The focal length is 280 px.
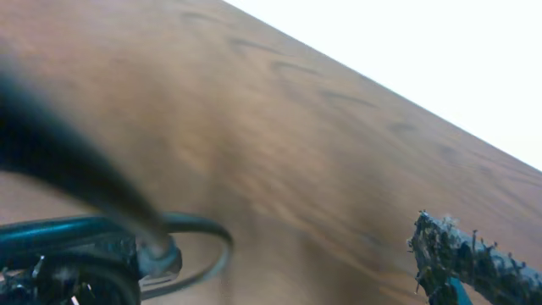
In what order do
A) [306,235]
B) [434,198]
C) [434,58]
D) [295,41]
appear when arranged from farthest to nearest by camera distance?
[295,41], [434,58], [434,198], [306,235]

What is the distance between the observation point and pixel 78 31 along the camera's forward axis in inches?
18.27

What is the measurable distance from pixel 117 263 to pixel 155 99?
37.8 cm

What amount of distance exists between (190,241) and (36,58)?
0.38 meters

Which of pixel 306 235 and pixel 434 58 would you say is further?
pixel 434 58

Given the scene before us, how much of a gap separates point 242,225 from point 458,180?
1.178 ft

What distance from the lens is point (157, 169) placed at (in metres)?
0.36

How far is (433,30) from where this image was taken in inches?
16.78

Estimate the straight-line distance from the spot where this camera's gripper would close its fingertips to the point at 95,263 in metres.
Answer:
0.05

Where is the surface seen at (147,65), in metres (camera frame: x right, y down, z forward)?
(-0.199, -0.141, 0.452)

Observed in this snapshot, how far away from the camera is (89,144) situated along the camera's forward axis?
362 millimetres

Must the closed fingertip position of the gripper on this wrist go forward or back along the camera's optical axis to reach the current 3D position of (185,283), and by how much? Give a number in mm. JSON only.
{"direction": "forward", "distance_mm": 204}

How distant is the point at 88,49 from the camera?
0.45 meters

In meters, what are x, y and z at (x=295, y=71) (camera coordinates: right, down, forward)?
(0.049, -0.147, 0.507)

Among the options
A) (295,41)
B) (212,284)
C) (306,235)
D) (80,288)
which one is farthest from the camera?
(295,41)

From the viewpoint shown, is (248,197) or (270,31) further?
(270,31)

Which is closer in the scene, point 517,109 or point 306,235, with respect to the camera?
point 306,235

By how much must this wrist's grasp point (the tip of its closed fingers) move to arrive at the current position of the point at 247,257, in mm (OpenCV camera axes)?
(-24, 91, 230)

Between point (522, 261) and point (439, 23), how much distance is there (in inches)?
14.39

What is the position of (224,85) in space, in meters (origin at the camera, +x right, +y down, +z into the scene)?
(-0.073, -0.109, 0.459)

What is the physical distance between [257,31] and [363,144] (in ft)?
1.00

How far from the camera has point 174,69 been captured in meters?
0.46

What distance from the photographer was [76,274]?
2.54 inches

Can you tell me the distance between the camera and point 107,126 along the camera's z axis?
38.0 cm

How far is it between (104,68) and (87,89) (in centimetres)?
4.8

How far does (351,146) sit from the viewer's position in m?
0.44

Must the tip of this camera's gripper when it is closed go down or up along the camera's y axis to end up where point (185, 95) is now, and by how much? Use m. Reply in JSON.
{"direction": "up", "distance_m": 0.123}
